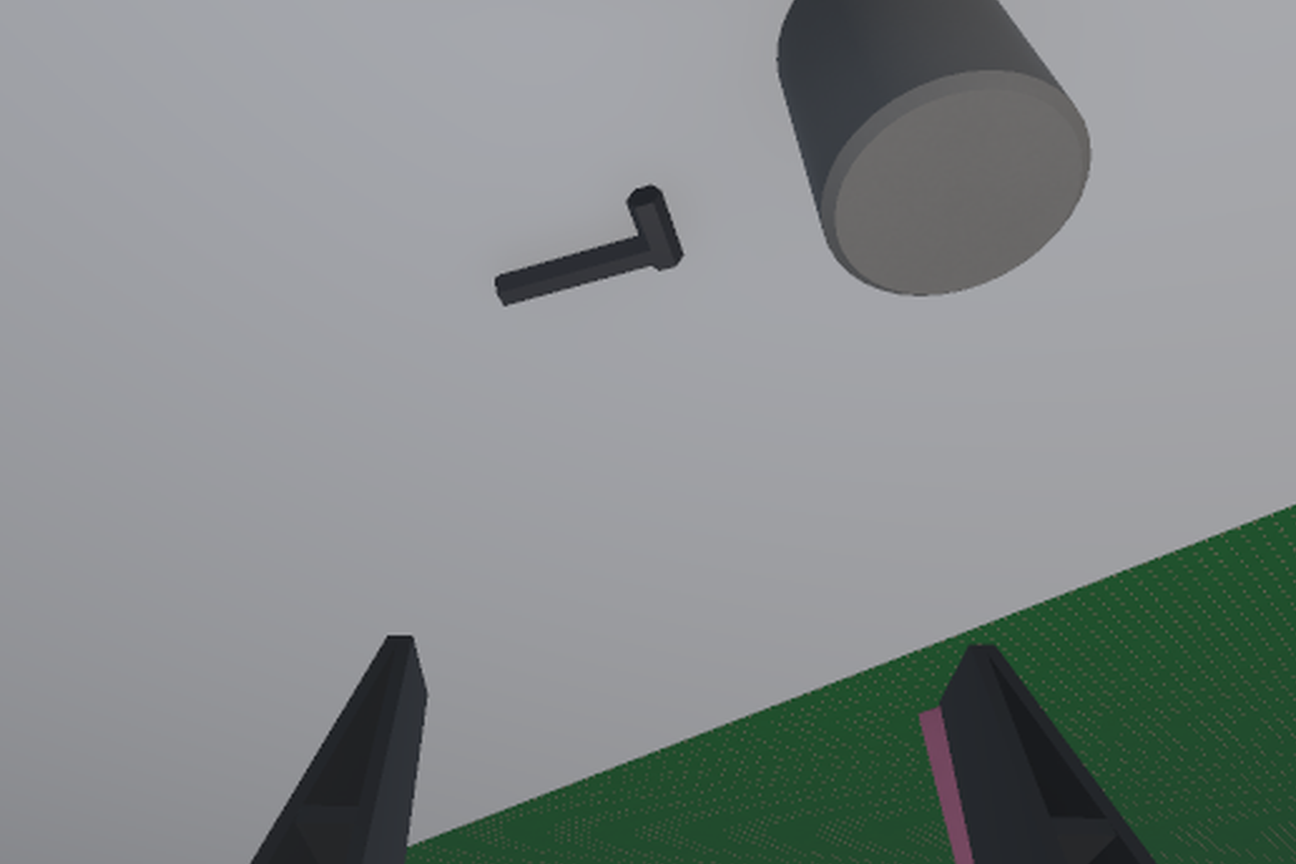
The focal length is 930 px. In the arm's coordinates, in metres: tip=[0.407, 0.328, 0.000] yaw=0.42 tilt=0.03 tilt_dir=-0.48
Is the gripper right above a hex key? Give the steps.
Hex key: at (604, 259)
Going straight down, the gripper lands at: (659, 276)
Gap right in the image ≈ -0.011 m
Gap up in the image ≈ 0.008 m
Image right, in the arm's axes = (cos(yaw), sin(yaw)) = (cos(0.42), sin(0.42)) = (0.913, 0.408)
Image up, in the arm's axes = (-sin(yaw), cos(yaw)) = (-0.408, 0.913)
Move = gap right · image right + gap up · image up = -0.011 · (0.913, 0.408) + 0.008 · (-0.408, 0.913) = (-0.013, 0.003) m
New position = tip + move = (0.407, 0.328) + (-0.013, 0.003) = (0.394, 0.331) m
Distance to move = √((-0.013)² + 0.003²) = 0.013 m
Lined up (within 0.02 m)? 0.013 < 0.02, so yes
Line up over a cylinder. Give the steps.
Cylinder: at (925, 121)
Going straight down, the gripper lands at: (659, 276)
Gap right in the image ≈ 0.025 m
Gap up in the image ≈ 0.057 m
Image right, in the arm's axes = (cos(yaw), sin(yaw)) = (cos(0.42), sin(0.42)) = (0.913, 0.408)
Image up, in the arm's axes = (-sin(yaw), cos(yaw)) = (-0.408, 0.913)
Move = gap right · image right + gap up · image up = 0.025 · (0.913, 0.408) + 0.057 · (-0.408, 0.913) = (0.000, 0.062) m
New position = tip + move = (0.407, 0.328) + (0.000, 0.062) = (0.407, 0.390) m
Distance to move = √(0.000² + 0.062²) = 0.062 m
Lined up already (within 0.02 m)? 0.062 ≥ 0.02, so no
